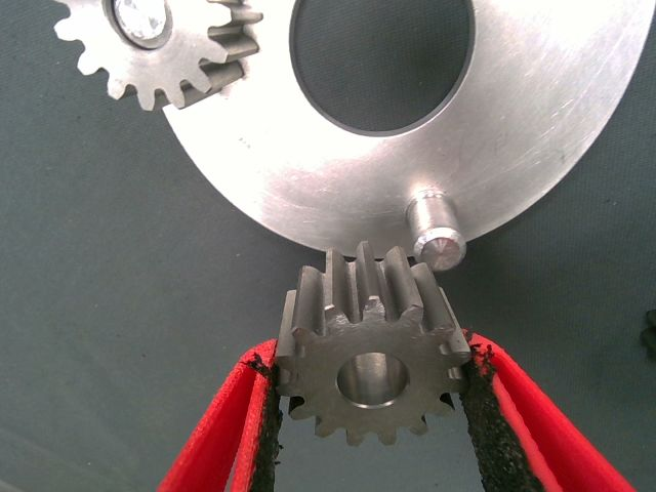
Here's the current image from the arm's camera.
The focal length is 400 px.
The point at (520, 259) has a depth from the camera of 14.6 cm.
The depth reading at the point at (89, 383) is 20.5 cm.
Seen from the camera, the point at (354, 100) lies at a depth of 12.1 cm.
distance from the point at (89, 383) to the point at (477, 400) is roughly 20.7 cm
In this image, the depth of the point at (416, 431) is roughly 8.9 cm.
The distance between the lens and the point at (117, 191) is 14.6 cm.
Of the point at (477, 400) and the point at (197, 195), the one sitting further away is the point at (197, 195).
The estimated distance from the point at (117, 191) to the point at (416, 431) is 13.1 cm.
